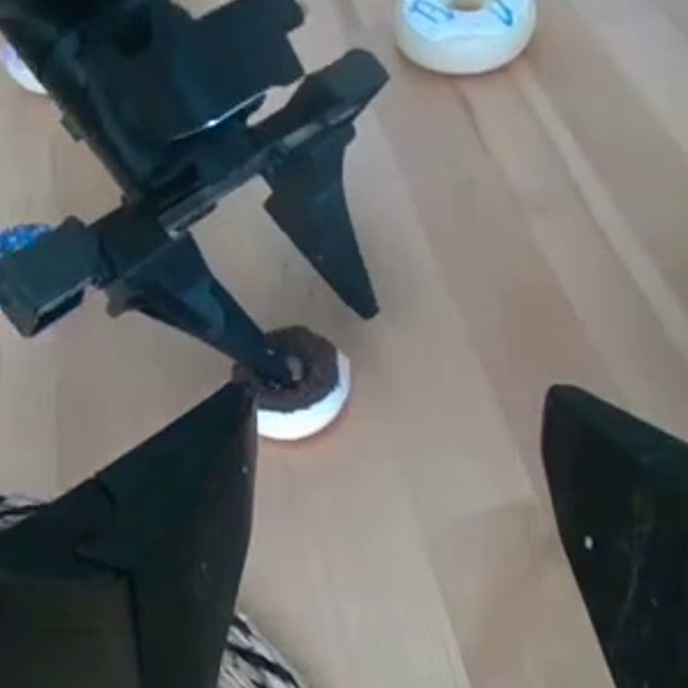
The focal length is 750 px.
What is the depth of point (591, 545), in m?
0.091
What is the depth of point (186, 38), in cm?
24.4
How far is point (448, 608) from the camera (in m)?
0.271
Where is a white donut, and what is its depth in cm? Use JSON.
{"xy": [466, 15], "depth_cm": 43.7}
